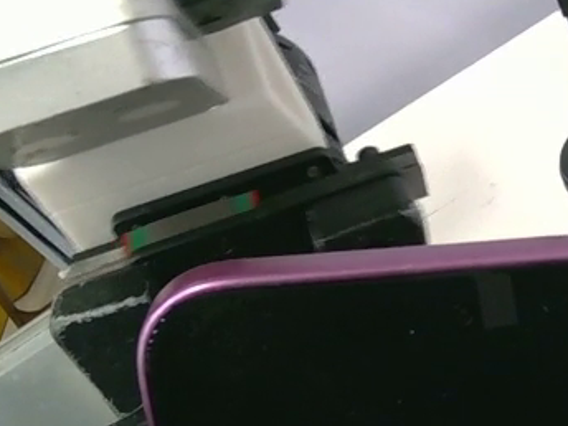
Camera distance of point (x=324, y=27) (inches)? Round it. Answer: 31 inches
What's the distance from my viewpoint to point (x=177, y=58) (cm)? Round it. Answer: 11 centimetres
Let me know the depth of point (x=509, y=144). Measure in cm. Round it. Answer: 61 centimetres
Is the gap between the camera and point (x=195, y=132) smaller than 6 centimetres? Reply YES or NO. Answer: NO
